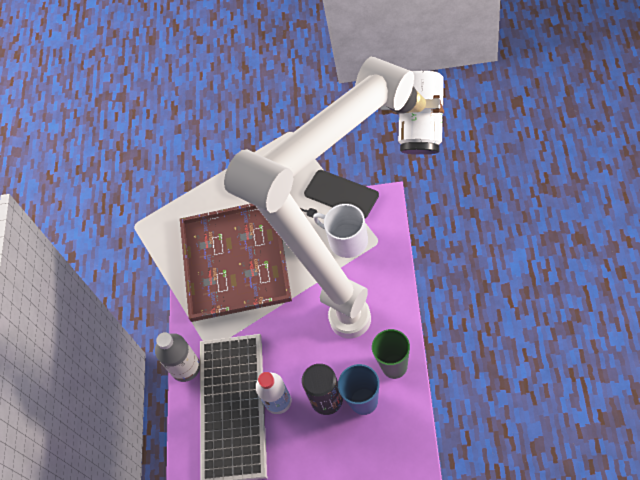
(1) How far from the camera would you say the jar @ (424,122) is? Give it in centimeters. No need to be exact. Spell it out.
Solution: one hundred sixty-six centimetres
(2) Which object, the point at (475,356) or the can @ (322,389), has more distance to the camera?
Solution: the point at (475,356)
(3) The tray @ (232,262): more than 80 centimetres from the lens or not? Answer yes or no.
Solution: yes
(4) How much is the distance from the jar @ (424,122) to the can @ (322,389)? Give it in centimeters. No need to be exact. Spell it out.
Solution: fifty-four centimetres
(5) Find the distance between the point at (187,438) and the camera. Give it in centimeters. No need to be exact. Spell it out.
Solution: one hundred seventy-nine centimetres
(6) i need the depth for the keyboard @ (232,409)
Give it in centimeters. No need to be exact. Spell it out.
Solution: one hundred seventy-nine centimetres
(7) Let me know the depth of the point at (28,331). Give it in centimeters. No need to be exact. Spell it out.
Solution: one hundred ninety-seven centimetres
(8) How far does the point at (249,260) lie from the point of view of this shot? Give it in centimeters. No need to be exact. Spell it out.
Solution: one hundred ninety-six centimetres
